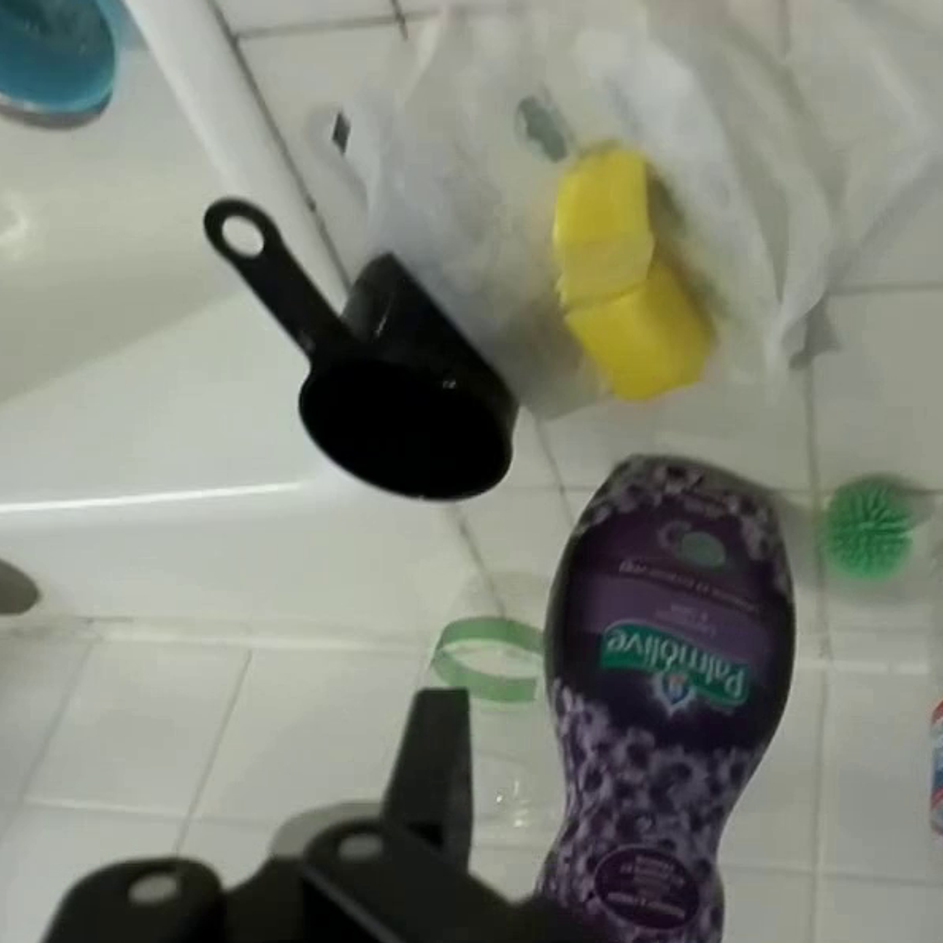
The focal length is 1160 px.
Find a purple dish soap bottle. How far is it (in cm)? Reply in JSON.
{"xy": [673, 635], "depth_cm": 44.2}
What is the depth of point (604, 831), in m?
0.398
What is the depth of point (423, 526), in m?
0.565
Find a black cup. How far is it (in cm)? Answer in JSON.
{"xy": [405, 427], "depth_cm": 41.8}
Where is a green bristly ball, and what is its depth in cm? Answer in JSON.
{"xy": [867, 526], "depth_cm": 46.3}
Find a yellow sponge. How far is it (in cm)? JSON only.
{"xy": [638, 278], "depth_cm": 36.7}
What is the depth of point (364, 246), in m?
0.404
